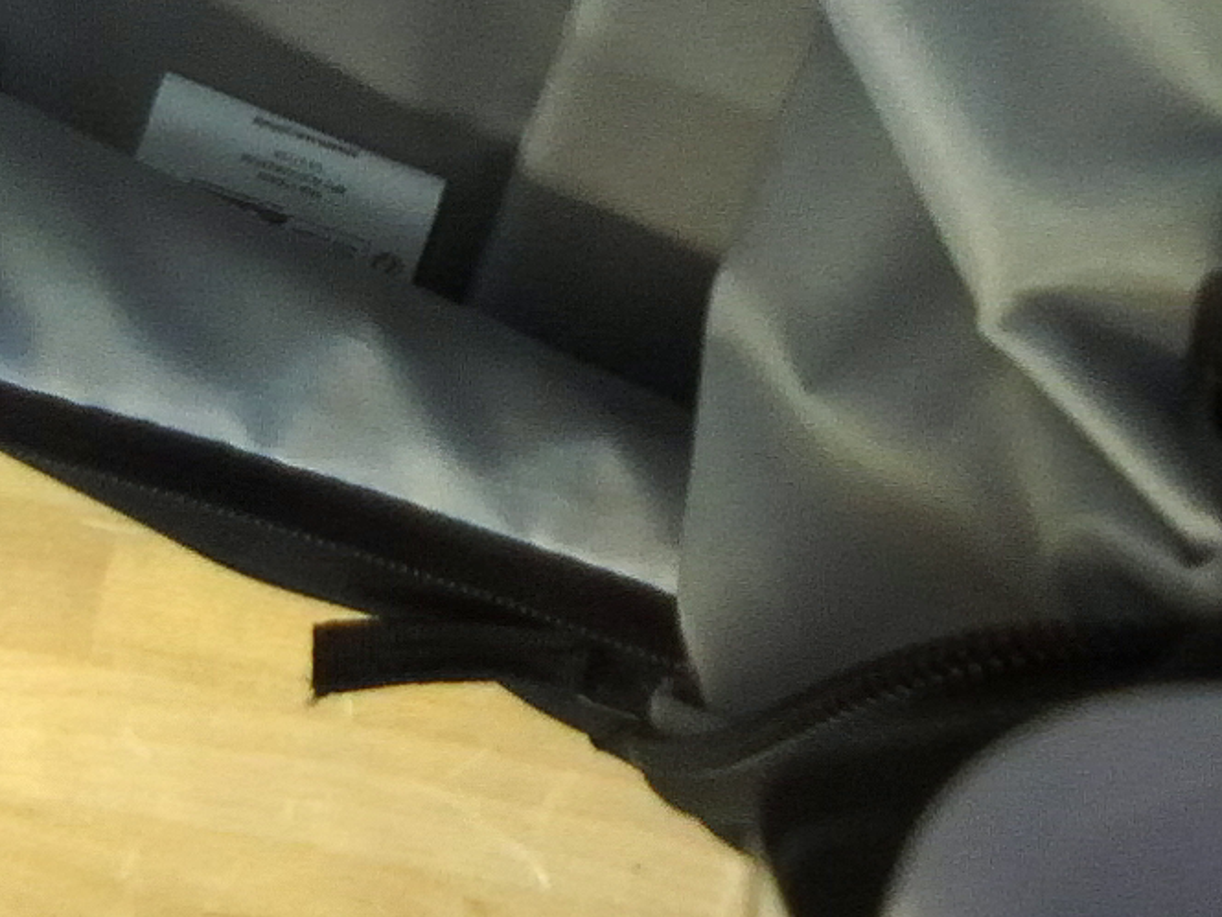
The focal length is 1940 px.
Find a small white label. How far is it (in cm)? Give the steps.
Position in the image: (295, 175)
Opposite edges: (147, 122), (429, 231)
Size in pixels = sqrt((429 - 147)**2 + (231 - 122)**2) = 302 px
Real size ~ 4.5 cm
Distance from the camera = focal length * real size / size in pixels = 1940 * 4.5 / 302 = 28.9 cm
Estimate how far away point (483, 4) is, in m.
0.292
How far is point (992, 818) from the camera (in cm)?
7.7
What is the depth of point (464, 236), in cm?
29.9
